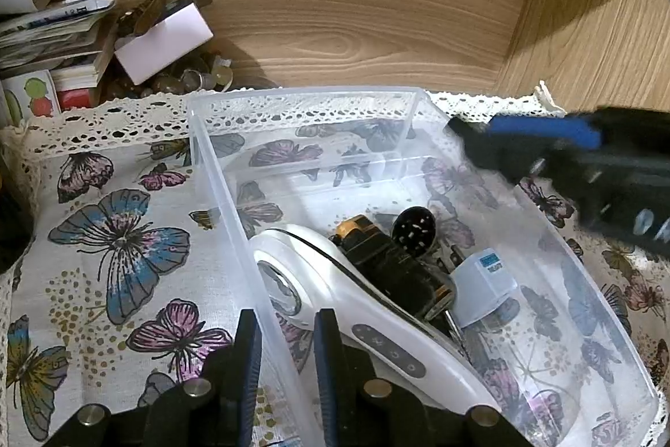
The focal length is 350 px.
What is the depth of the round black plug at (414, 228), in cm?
22.3
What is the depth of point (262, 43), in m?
0.32
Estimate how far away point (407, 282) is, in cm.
17.6
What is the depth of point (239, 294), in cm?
18.4
